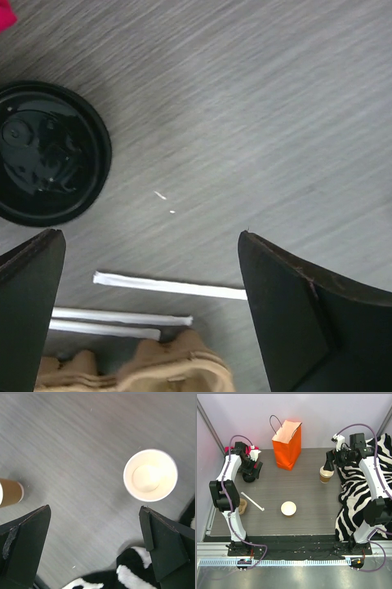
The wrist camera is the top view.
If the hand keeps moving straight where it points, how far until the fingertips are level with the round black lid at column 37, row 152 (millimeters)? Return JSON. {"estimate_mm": 75}
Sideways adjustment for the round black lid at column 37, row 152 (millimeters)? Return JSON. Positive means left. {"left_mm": 75}
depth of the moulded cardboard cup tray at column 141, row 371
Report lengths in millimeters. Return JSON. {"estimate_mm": 264}
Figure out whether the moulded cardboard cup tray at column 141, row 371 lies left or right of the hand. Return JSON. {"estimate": "left"}
